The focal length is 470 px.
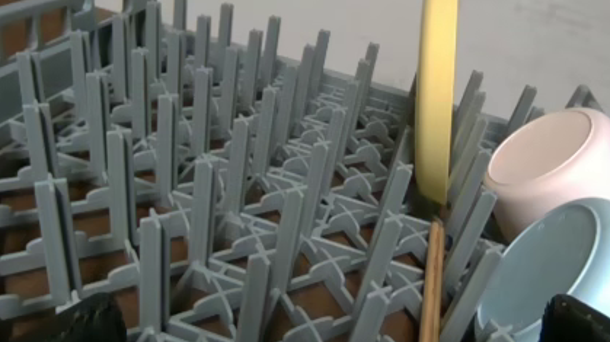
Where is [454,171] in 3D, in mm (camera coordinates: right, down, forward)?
(124, 0, 384)

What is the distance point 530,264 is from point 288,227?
0.129 metres

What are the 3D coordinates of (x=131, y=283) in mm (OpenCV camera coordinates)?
(-101, 66, 285)

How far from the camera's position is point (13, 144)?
370 millimetres

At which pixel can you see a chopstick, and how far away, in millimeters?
(427, 315), 284 millimeters

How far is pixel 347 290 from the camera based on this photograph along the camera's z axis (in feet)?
1.008

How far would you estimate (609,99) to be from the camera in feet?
1.748

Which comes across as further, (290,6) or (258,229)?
(290,6)

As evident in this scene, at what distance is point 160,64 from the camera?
0.516 meters

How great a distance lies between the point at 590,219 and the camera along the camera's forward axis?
215 millimetres

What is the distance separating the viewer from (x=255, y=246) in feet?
1.057

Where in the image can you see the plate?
[440,82]

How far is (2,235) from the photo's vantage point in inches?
12.25

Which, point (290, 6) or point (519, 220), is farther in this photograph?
point (290, 6)

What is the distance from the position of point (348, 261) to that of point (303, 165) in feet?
0.352

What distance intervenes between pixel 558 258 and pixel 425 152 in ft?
0.351

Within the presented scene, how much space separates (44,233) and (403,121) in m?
0.355

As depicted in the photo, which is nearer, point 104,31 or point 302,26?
point 104,31

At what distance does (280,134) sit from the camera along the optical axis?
421 millimetres
